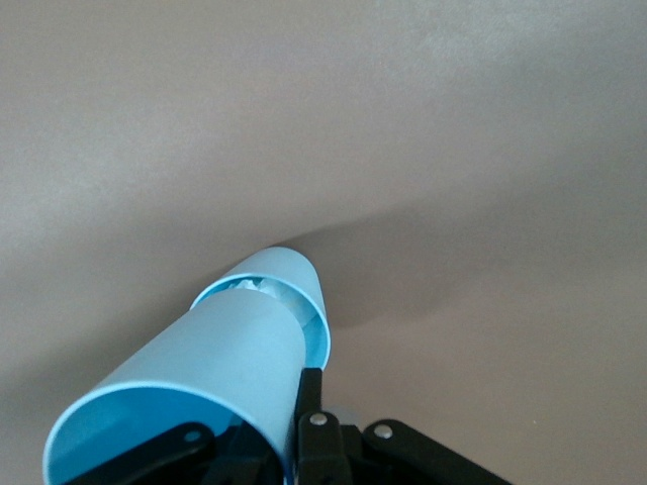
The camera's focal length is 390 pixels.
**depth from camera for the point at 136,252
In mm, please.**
277

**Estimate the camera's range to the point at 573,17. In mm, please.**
228

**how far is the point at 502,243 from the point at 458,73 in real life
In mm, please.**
116

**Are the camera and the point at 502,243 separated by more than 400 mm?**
no

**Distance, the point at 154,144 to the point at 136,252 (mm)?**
77

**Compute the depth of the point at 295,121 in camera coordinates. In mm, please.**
249

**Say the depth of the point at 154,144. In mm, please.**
255

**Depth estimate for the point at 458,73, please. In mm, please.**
239

